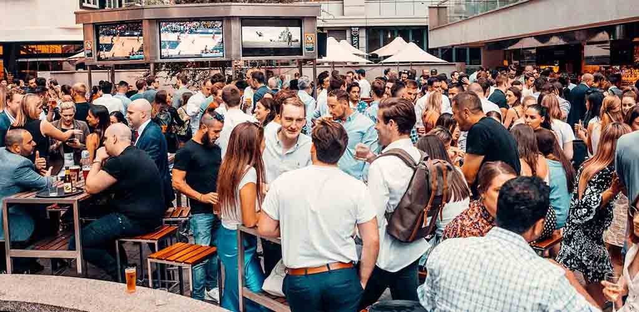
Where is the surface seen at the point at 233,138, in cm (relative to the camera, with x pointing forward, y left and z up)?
(606, 70, 14)

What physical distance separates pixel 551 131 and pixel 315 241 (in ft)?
11.9

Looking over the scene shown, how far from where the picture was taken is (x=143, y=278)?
7.81 meters

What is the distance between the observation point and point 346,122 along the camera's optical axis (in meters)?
8.71

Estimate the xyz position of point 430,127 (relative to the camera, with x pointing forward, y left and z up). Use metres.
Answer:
(9.73, -1.45, 0.37)

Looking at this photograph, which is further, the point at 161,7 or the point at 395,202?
the point at 161,7

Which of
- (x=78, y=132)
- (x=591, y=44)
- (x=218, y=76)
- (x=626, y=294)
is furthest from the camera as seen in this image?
(x=591, y=44)

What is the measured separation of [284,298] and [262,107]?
405cm

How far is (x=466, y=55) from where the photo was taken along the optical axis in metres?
42.7

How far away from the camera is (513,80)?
1325 centimetres

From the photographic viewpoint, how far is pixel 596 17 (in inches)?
639

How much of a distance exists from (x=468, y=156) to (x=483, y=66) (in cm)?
2862

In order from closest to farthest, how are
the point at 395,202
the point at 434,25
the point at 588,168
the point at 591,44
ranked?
the point at 395,202
the point at 588,168
the point at 591,44
the point at 434,25

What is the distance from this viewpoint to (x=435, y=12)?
3478 centimetres

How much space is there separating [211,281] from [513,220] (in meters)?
4.65

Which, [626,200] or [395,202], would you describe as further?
[626,200]

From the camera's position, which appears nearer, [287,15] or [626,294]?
[626,294]

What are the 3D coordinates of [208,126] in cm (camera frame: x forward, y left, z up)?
(693, 103, 28)

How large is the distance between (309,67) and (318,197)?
21102 mm

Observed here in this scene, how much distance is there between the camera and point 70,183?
7.49 meters

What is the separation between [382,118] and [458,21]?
25.3 meters

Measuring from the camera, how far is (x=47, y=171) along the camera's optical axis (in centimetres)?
809

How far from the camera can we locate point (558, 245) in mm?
6758
